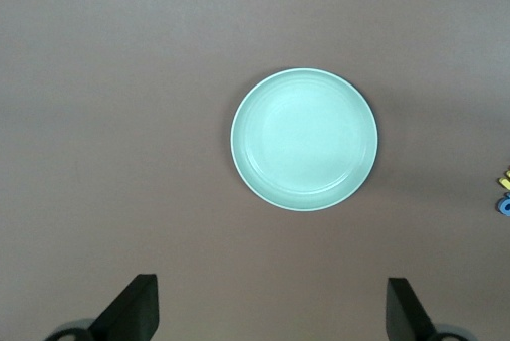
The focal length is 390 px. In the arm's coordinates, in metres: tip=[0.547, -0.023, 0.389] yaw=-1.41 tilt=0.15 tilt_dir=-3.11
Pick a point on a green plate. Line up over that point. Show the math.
Green plate: at (304, 129)
Spot straight below the gripper: (295, 128)
Error right in the image ≈ 0.013 m
Error up in the image ≈ -0.002 m
Image right, in the arm's axes = (cos(yaw), sin(yaw)) = (cos(-1.41), sin(-1.41)) = (0.160, -0.987)
Image up, in the arm's axes = (-sin(yaw), cos(yaw)) = (0.987, 0.160)
Move = error right * image right + error up * image up = 0.013 * (0.160, -0.987) + (-0.002) * (0.987, 0.160) = (0.000, -0.013) m
Goal = tip + move = (0.547, -0.023) + (0.000, -0.013) = (0.547, -0.036) m
Distance to move = sqrt(0.000^2 + (-0.013)^2) = 0.013 m
Lined up to begin with (within 0.02 m)? 0.013 < 0.02, so yes
